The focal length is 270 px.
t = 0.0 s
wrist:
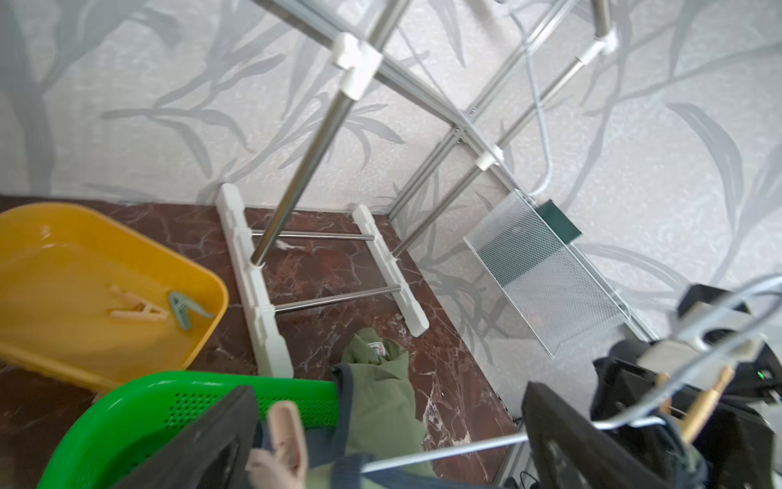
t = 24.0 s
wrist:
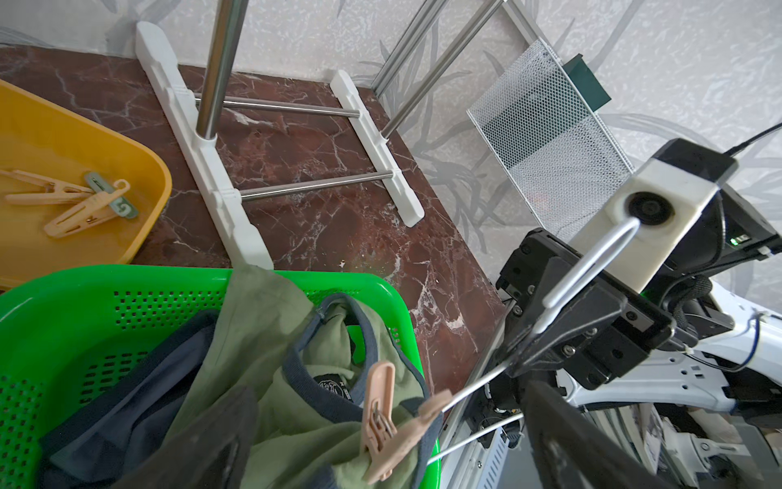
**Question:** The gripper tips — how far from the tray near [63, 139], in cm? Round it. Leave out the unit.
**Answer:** 42

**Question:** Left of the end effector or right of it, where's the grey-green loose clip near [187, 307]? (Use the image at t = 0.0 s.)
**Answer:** left

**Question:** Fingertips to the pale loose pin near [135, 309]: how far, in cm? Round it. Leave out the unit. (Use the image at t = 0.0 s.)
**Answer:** 44

